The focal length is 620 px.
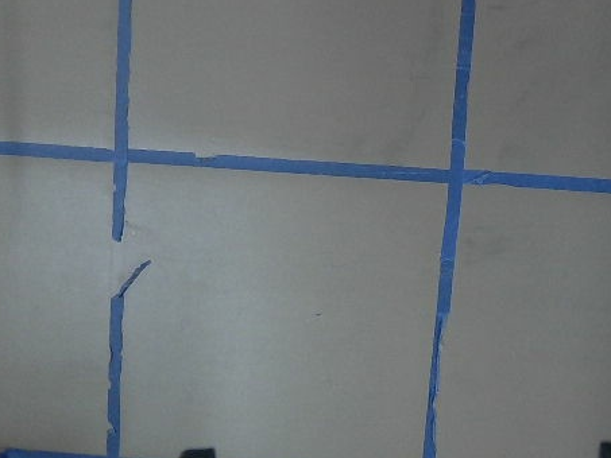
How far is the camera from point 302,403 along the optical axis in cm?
48.0

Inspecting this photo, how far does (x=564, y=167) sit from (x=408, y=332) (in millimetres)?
167

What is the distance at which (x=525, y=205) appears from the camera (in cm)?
44.2

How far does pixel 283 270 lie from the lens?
18.46 inches

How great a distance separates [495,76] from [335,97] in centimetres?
11.5

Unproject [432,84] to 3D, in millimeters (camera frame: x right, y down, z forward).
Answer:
(90, -104, 439)

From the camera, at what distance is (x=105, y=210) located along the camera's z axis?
18.80 inches

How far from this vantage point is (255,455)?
490mm

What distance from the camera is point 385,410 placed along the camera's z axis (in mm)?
474

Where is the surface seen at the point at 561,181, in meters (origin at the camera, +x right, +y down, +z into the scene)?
(0.185, -0.035, 0.437)

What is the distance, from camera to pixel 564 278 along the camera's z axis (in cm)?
44.5

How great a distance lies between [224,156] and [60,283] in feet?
0.52

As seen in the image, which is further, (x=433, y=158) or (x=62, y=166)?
(x=62, y=166)

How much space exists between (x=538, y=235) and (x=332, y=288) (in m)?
0.16

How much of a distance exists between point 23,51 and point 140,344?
23.0 cm

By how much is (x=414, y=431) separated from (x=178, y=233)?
0.23m

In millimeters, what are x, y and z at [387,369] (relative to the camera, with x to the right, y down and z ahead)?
(62, 107, 469)

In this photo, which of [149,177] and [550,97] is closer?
[550,97]

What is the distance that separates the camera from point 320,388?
47.7cm

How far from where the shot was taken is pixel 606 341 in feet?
1.47

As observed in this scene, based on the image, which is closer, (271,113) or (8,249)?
(271,113)
